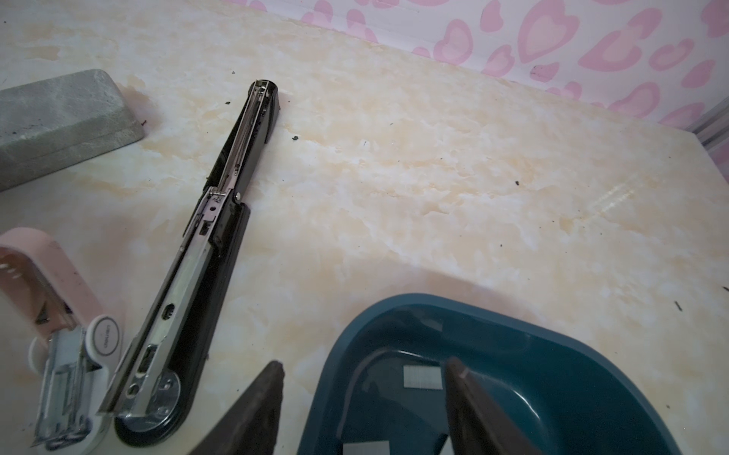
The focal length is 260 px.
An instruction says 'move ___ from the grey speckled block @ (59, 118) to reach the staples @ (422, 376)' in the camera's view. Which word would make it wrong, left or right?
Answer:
left
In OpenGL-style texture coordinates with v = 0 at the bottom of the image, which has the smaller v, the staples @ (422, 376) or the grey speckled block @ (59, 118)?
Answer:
the staples
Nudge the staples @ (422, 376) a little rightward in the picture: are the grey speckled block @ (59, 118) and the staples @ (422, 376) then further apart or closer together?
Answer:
further apart
